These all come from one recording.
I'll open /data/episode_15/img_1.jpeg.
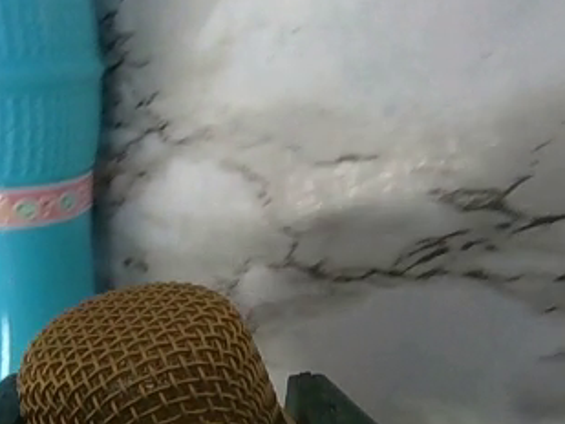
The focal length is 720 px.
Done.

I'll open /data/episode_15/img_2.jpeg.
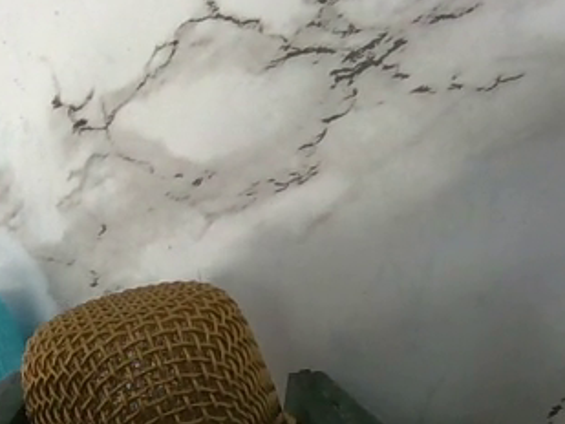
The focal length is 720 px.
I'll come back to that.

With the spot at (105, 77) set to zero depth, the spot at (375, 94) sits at -3.5 cm.
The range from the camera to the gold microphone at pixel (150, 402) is 11.2 cm.
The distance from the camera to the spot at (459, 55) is 13.1 cm.
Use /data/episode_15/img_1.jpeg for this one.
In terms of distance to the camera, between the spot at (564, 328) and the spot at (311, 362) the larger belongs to the spot at (311, 362).
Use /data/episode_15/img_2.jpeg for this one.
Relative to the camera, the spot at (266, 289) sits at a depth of 15.6 cm.
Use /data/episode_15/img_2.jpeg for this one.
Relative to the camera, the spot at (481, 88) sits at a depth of 12.9 cm.
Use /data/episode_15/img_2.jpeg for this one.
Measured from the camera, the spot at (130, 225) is 17.5 cm away.
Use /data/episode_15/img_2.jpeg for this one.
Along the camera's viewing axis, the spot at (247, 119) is 15.4 cm out.
